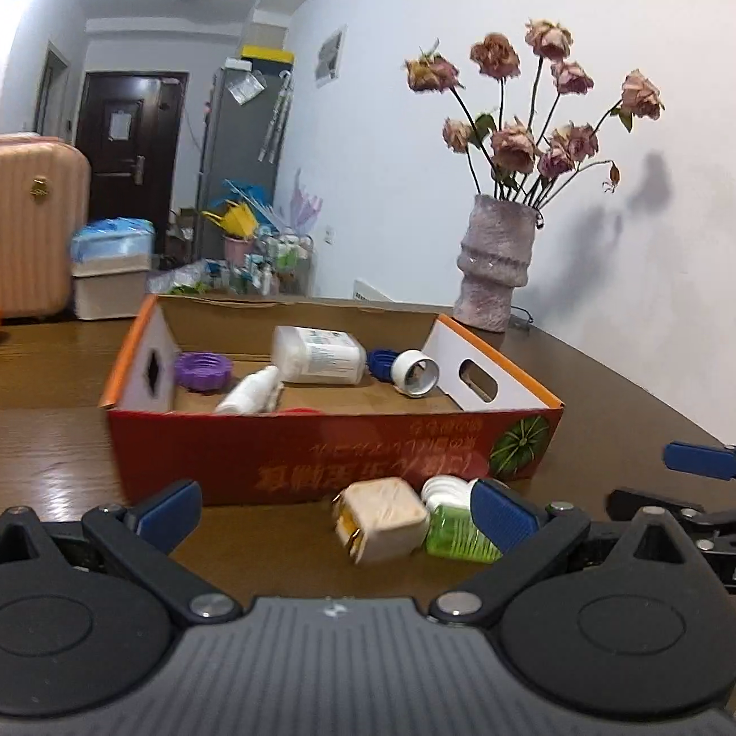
Question: If a tracker's offset is estimated x minus true x (rightward positive), and it put the estimate on the green bottle seen at (453, 538) when the truth was the purple cap seen at (199, 371), is the offset negative or positive?
Answer: Positive.

Question: Which is nearer to bumping into the bottom border of the picture: the green bottle seen at (453, 538) or the purple cap seen at (199, 371)?
Answer: The green bottle.

Question: Turn the image upside down: which of the green bottle seen at (453, 538) or the purple cap seen at (199, 371) would now appear higher?
Answer: The green bottle.

Question: To widen the gap between the purple cap seen at (199, 371) and the green bottle seen at (453, 538) by moving only the green bottle seen at (453, 538), should it be shoved right or left in the image?
Answer: Right.

